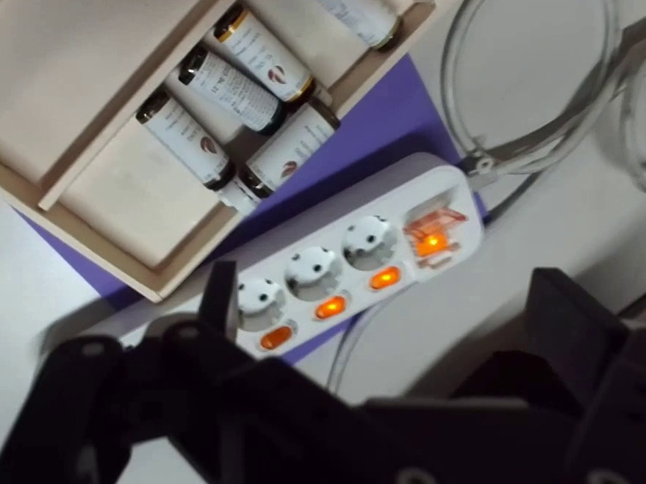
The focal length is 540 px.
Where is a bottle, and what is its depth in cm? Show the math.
Location: (214, 78)
Endpoints: (184, 59), (281, 124)
Span in pixels = sqrt((281 - 184)^2 + (124 - 59)^2) = 117 px
True span ≈ 6.7 cm
Distance from the camera = focal length * true span / span in pixels = 540 * 6.7 / 117 = 30.9 cm
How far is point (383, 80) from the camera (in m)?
0.351
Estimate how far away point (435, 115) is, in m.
0.369
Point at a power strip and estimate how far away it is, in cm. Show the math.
Location: (394, 231)
Endpoints: (321, 203), (375, 304)
Span in pixels = sqrt((375 - 321)^2 + (304 - 203)^2) = 115 px
True span ≈ 7.9 cm
Distance from the camera = focal length * true span / span in pixels = 540 * 7.9 / 115 = 37.1 cm
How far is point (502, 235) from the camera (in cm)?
41.9
